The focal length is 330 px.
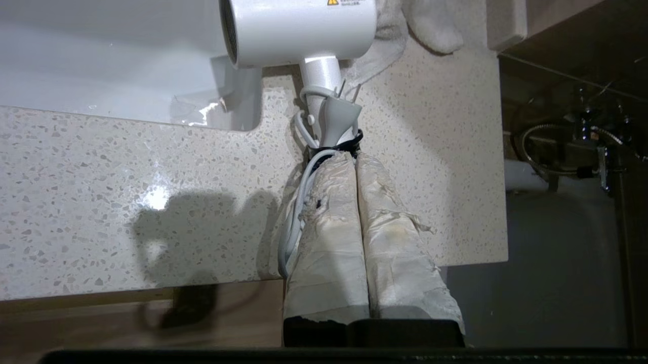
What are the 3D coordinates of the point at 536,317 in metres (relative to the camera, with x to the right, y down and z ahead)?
(0.683, 0.436, 1.048)

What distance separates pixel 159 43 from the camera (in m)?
0.41

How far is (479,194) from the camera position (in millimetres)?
427

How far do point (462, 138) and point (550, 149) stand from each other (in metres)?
0.66

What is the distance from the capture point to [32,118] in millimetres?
244

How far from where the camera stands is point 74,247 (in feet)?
0.81

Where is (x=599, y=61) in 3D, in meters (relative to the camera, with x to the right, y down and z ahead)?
(0.443, -0.197, 0.523)

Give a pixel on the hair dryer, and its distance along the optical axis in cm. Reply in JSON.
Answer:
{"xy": [304, 28], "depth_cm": 28.2}

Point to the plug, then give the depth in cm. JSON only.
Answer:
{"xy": [336, 119], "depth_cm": 28.1}

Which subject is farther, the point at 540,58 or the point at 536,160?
the point at 536,160

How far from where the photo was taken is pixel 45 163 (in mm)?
245

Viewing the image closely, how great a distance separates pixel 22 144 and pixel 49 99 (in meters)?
0.16

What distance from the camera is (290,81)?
334mm

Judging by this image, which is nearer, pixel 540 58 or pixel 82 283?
pixel 82 283

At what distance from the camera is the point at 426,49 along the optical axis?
1.368ft

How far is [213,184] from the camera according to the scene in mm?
290

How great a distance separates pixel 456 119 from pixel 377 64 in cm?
13.3

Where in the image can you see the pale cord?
[295,212]

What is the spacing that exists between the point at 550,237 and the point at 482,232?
754mm

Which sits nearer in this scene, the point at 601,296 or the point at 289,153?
the point at 289,153
